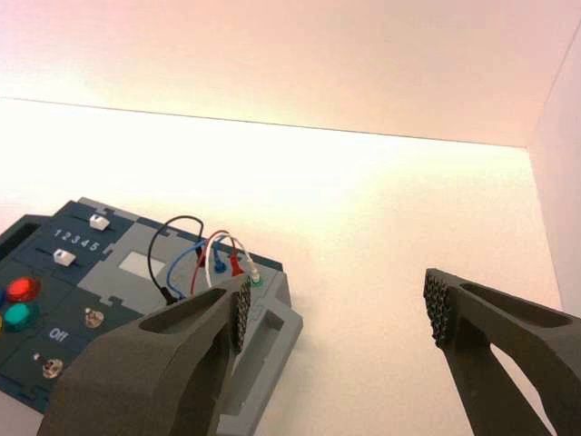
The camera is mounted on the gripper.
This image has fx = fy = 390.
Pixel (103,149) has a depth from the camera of 721 mm.
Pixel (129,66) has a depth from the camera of 720 mm.
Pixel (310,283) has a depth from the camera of 492 mm.
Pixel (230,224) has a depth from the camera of 570 mm.
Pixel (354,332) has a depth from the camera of 443 mm.
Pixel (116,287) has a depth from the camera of 411 mm.
